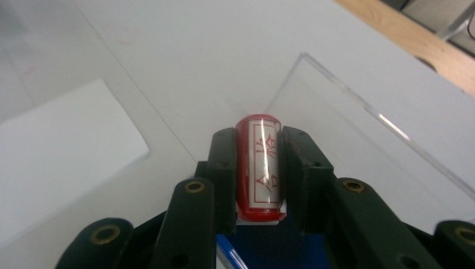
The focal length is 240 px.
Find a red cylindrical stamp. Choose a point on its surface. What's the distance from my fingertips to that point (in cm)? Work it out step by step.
Where the fingertips would meet: pixel (256, 148), depth ≈ 11.2 cm
Red cylindrical stamp: pixel (258, 128), depth ≈ 9.5 cm
Forward = object depth - fingertip depth = 9.5 - 11.2 = -1.7 cm
Right of the fingertips ≈ -0.1 cm
Down from the fingertips ≈ -0.9 cm
Straight-line distance = √(forward² + right² + down²) = √((-1.7)² + (-0.1)² + (-0.9)²) = 1.9 cm
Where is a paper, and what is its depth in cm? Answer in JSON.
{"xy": [73, 141], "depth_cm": 22.0}
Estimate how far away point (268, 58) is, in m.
0.288
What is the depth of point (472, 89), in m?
0.314
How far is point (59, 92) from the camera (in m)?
0.247
